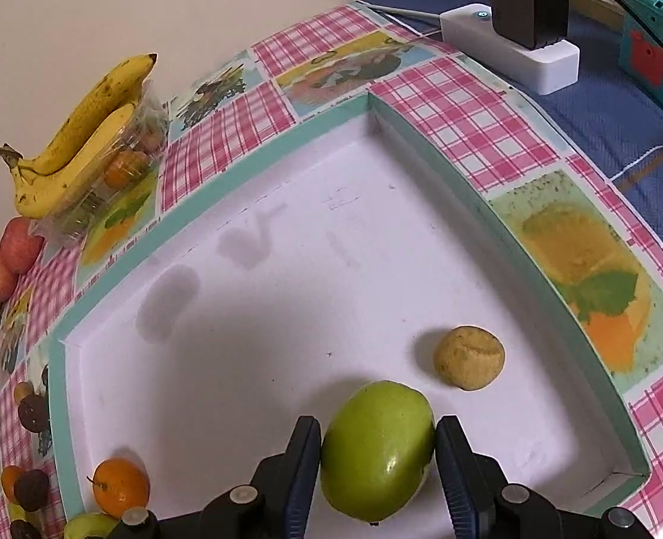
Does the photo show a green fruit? yes
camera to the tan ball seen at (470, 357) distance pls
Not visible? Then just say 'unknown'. approx. 4.6 in
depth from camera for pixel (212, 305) approx. 7.9 in
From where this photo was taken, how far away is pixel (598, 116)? approx. 6.8 in
